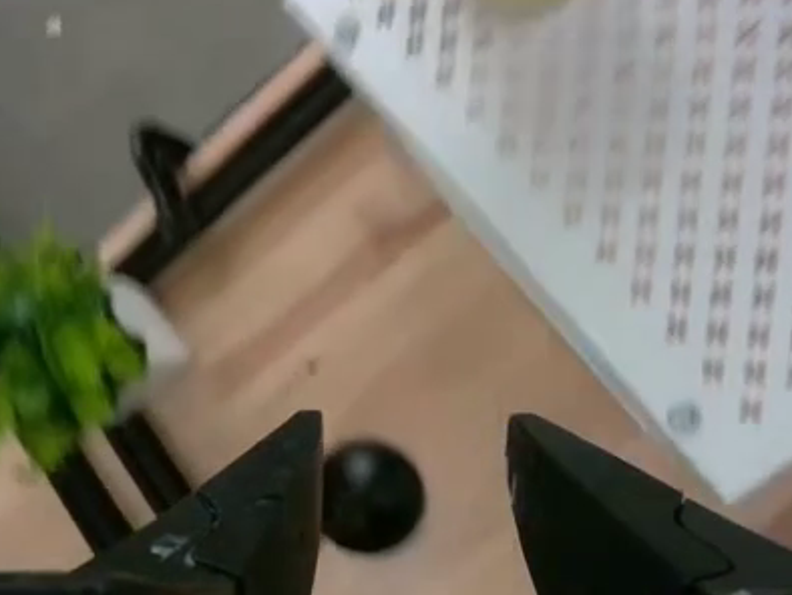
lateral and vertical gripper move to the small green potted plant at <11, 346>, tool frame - left 6.6 inches, down 1.9 inches
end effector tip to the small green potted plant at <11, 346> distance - 9.9 inches
